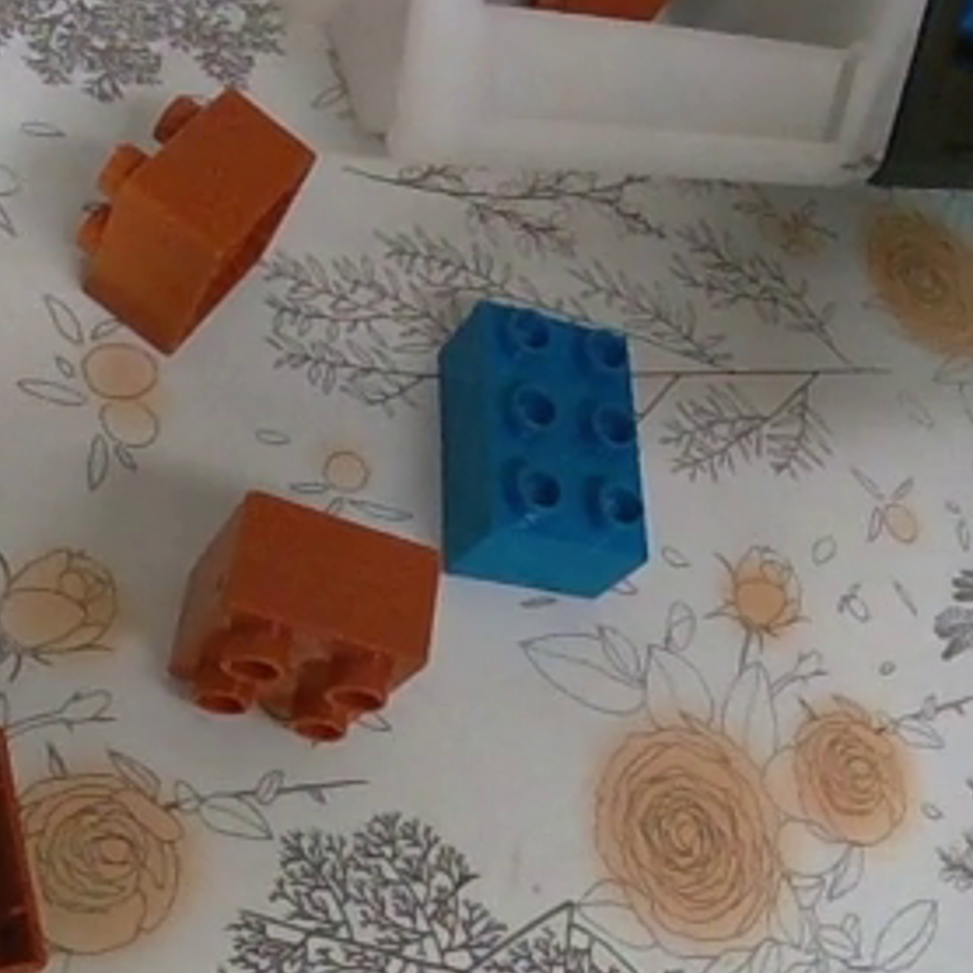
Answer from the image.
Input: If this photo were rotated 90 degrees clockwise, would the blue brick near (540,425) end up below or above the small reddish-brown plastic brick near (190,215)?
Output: Below.
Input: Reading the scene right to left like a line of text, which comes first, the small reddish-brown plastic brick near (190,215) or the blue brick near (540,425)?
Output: The blue brick.
